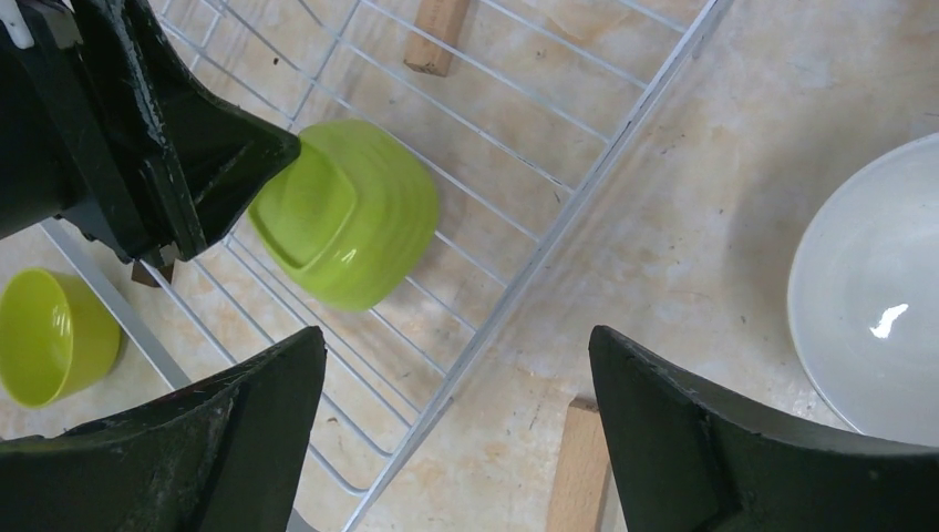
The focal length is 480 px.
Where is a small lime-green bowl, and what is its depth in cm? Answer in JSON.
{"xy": [343, 211], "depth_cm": 23.2}
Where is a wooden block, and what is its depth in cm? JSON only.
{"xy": [447, 21], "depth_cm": 28.3}
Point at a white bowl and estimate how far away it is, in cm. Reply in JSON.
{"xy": [865, 266], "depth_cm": 21.3}
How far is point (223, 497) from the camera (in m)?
0.084
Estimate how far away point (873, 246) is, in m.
0.210
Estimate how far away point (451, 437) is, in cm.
29.1
